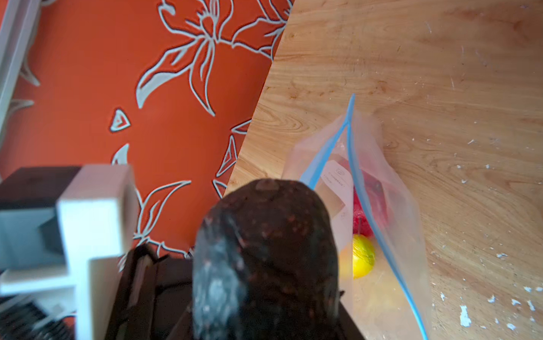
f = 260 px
**Is pixel (3, 328) nearer than 20cm to the camera or not?**
Yes.

**Pick the nearer of pixel (69, 264) and pixel (382, 127).**
Pixel (69, 264).

**Say the depth of pixel (32, 331).**
Around 12.0cm.

**How far off is pixel (312, 76) from whoever took this picture?**
Around 52.0cm.

**Could you work out the distance between pixel (108, 68) and pixel (63, 328)?**
Around 45.0cm.

